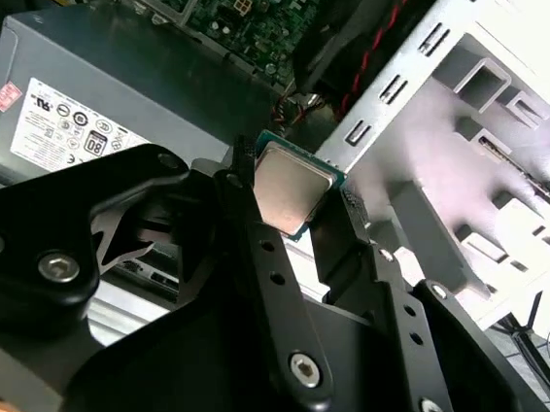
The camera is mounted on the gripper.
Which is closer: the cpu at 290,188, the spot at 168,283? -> The cpu at 290,188
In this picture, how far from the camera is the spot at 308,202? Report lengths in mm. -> Approximately 153 millimetres
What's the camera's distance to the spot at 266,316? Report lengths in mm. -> Approximately 69 millimetres
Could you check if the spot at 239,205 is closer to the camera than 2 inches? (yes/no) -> No
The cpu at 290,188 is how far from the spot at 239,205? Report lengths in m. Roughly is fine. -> Approximately 0.05 metres
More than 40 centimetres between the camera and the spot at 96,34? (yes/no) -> No
